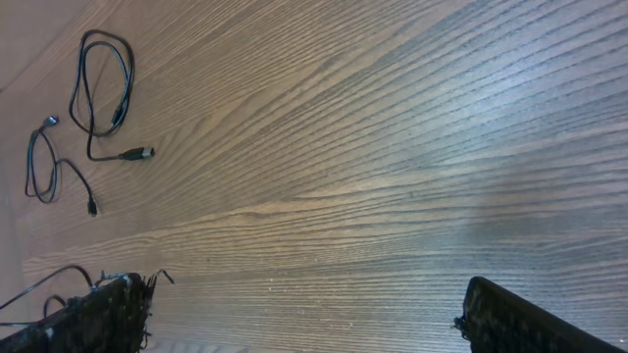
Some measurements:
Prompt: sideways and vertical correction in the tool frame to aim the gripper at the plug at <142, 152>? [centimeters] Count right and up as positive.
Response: -23.8, -8.4

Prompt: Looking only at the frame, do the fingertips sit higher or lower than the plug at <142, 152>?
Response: lower

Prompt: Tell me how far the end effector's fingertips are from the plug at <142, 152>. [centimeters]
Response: 42.6

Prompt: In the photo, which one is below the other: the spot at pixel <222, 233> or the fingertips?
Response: the fingertips

